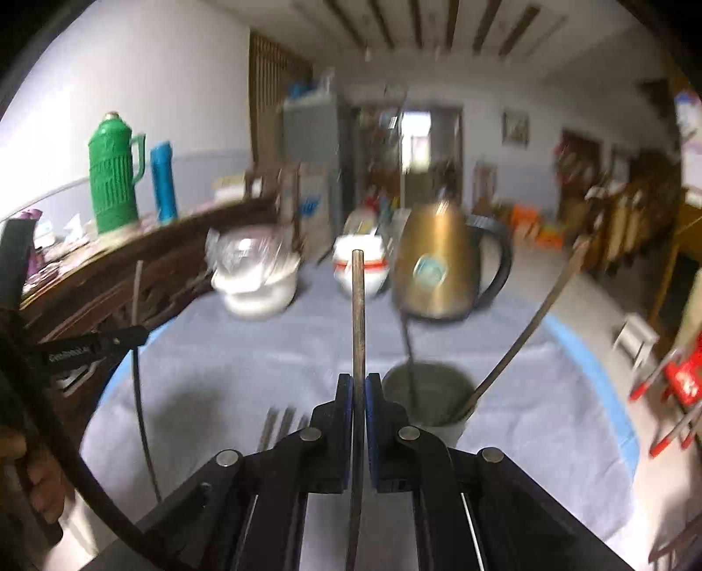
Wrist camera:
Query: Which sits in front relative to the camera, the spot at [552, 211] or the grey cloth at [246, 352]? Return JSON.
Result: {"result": "grey cloth at [246, 352]"}
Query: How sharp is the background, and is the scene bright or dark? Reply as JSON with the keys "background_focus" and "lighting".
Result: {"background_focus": "blurry", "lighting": "bright"}
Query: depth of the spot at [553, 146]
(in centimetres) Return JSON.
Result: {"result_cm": 294}
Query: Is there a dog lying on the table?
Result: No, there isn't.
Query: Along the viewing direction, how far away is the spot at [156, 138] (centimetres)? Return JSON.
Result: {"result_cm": 106}
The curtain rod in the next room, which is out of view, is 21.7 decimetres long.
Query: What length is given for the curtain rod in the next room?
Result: The curtain rod is given as 21.7 decimetres long.
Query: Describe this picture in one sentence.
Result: A dark gripper holds a thin stick upright over a cloth-covered table with a kettle, bowls and a cup on it, in a room with furniture in the background.
